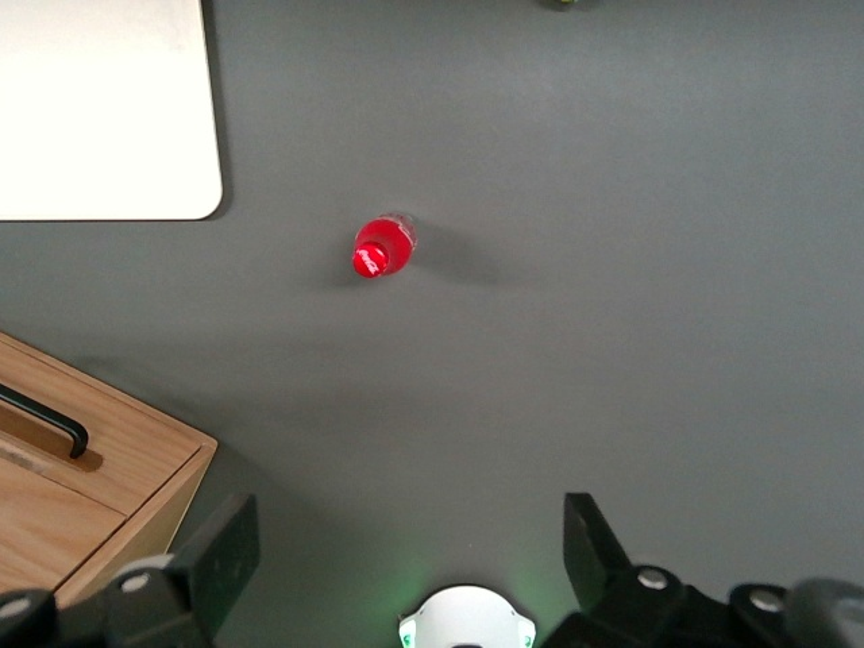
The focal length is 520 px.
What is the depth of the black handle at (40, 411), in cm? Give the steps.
Actual size ~ 10.3 cm
Edge pixels: (10, 387), (85, 448)
Size in pixels = sqrt((85 - 10)**2 + (448 - 387)**2) = 97 px
Depth = focal length * actual size / size in pixels = 520 * 10.3 / 97 = 55.2 cm
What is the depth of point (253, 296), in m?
0.613
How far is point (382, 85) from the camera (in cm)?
54.6
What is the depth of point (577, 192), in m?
0.572
